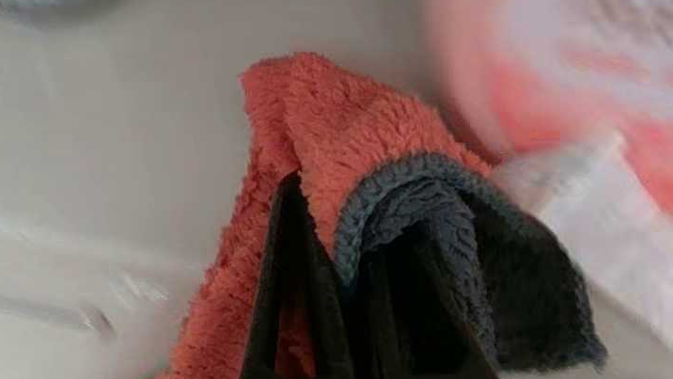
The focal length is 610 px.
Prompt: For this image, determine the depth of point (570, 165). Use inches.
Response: 4.9 in

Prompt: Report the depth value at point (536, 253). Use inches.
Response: 4.5 in

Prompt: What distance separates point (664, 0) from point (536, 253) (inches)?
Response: 1.8 in

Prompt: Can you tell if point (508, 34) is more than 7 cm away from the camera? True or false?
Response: True

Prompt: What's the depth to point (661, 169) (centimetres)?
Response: 12.7 cm

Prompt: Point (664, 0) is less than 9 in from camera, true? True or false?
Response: True

